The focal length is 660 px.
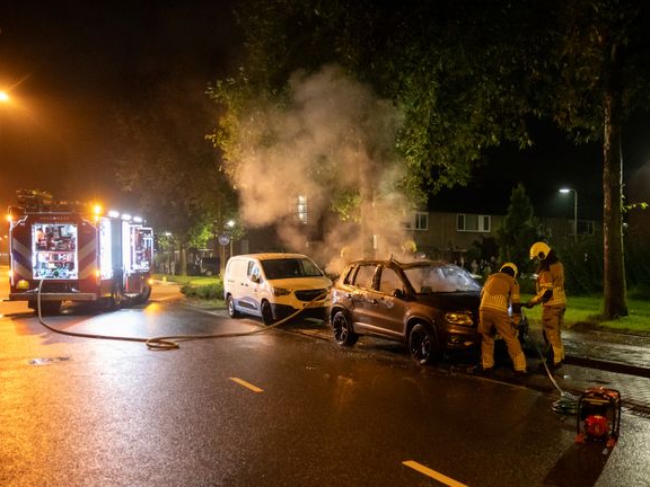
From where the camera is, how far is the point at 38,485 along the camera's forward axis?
17.2ft

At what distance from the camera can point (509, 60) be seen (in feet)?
48.6

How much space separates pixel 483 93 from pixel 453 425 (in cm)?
1072

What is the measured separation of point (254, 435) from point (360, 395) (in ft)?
7.04

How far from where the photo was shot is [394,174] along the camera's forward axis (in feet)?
60.5

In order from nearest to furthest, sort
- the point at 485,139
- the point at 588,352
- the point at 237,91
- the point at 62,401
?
the point at 62,401
the point at 588,352
the point at 485,139
the point at 237,91

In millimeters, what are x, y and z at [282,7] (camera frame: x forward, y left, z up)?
(18063, 1141, 6408)

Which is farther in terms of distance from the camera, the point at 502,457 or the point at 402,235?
the point at 402,235

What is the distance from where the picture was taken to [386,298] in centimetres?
1116

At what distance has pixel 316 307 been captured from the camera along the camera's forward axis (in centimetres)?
1579

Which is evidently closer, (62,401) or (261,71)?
(62,401)

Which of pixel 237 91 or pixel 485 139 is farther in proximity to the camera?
pixel 237 91

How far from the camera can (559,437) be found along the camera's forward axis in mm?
6260

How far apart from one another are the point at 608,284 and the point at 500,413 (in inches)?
330

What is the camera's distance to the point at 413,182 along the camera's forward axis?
60.4 ft

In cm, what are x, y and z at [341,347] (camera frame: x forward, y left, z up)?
(1245, -31, -196)

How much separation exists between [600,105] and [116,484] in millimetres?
14268

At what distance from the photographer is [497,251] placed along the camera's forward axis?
40.8m

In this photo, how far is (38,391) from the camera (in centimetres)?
877

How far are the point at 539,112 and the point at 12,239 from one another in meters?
14.5

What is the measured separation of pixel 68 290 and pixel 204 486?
15.1m

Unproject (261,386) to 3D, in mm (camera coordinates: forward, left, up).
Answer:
(8881, 845, -1899)

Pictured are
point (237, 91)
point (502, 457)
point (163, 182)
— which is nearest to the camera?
point (502, 457)
